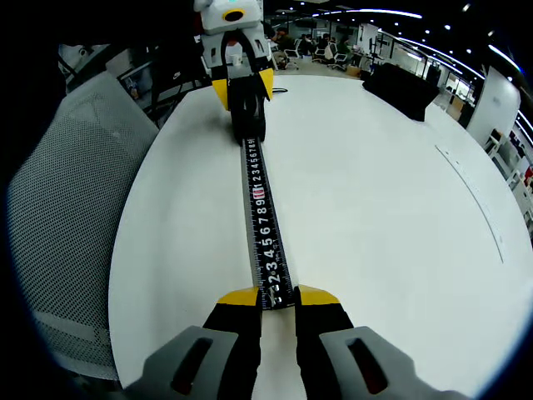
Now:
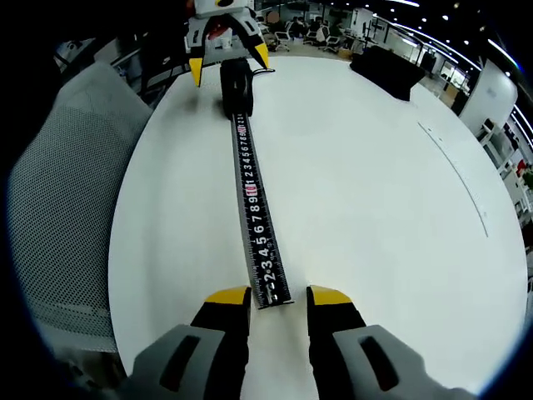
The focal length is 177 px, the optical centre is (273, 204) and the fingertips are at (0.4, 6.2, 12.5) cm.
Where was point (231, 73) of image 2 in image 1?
[241, 93]
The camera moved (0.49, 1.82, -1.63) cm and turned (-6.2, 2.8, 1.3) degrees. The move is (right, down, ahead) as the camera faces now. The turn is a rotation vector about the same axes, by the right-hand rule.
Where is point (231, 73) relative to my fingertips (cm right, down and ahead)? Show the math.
In image 1: (241, 93)
Lens distortion: too large to triangulate
Depth by eye ~ 19.2 cm
Right of the camera ~ -5.7 cm
Down from the camera ~ -18.2 cm
Offset = (right, down, depth) - fingertips = (-5.7, -18.2, 19.2) - (0.4, 6.2, 12.5) = (-6.1, -24.4, 6.7) cm
Between the fingers? no
